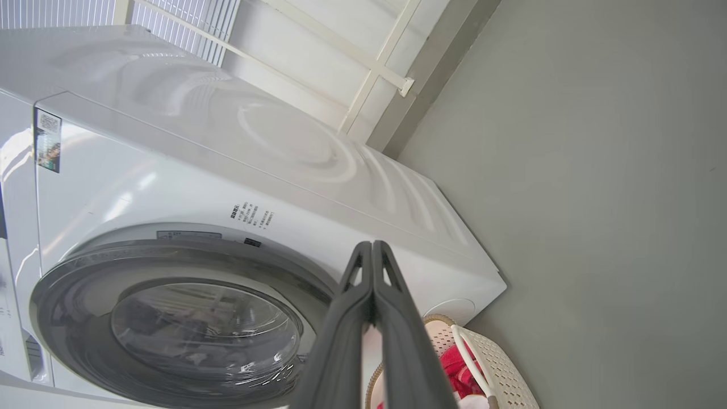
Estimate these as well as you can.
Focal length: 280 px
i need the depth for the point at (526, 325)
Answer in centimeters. 46.0cm
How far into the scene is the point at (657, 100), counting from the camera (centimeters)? 39.7cm
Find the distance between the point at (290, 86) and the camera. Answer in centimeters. 111.9cm
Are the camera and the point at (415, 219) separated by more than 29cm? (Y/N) Y
